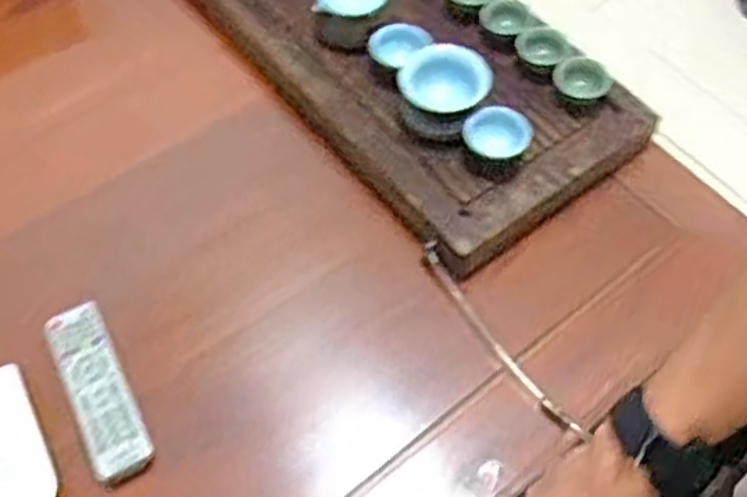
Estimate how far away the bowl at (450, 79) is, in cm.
94.6
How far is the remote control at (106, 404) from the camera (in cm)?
76.5
